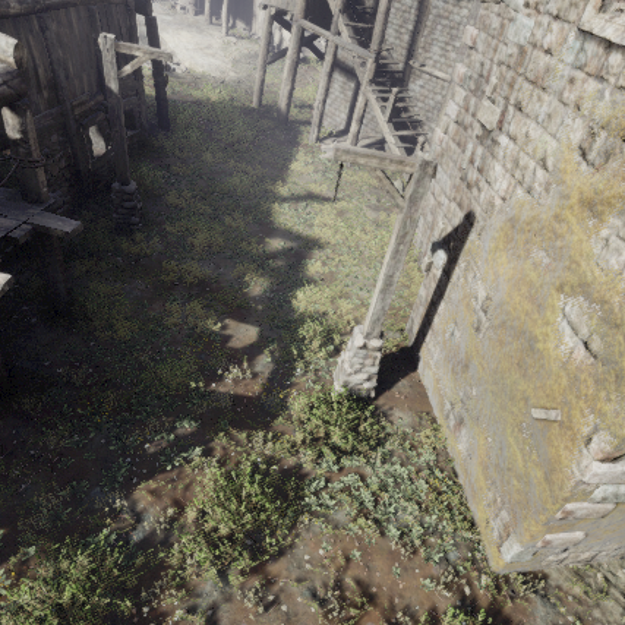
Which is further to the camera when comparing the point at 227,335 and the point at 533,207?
the point at 227,335

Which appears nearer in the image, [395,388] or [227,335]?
[395,388]

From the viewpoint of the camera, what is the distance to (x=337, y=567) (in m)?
7.00

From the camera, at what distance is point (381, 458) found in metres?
8.56

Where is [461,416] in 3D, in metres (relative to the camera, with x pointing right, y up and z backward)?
(2.78, -1.93, -8.35)

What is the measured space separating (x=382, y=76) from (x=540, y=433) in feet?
62.2

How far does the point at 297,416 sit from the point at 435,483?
3025 millimetres

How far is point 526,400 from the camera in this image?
6.46m

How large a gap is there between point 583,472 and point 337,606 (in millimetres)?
3862

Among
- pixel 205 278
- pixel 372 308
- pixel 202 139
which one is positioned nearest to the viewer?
pixel 372 308

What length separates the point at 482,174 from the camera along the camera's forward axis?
8.25 m

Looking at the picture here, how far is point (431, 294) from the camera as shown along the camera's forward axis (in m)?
10.1

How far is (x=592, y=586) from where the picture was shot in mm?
6898

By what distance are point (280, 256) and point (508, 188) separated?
26.2 ft

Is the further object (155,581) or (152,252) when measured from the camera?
(152,252)

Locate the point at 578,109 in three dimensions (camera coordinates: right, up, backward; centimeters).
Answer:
(347, 263, -585)

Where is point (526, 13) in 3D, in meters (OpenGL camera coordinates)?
(3.38, 4.68, -7.23)

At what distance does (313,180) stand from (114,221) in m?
8.07

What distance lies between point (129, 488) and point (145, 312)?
4536mm

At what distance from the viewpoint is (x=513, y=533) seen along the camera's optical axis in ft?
21.4

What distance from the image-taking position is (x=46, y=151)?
513 inches

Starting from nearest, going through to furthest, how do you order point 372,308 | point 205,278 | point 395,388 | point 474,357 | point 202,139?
point 474,357 → point 372,308 → point 395,388 → point 205,278 → point 202,139

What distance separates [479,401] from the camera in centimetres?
777
